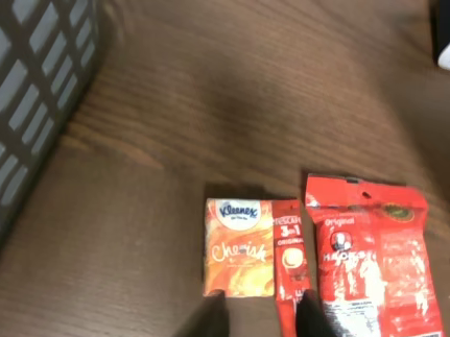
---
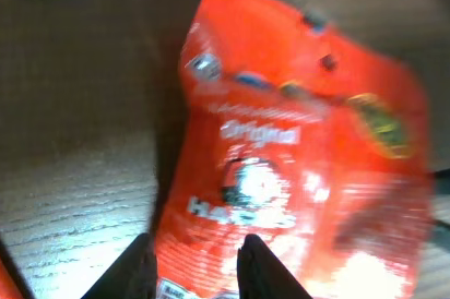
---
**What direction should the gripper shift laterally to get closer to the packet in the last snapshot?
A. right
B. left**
A

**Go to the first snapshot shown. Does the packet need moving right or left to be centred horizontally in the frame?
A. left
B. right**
A

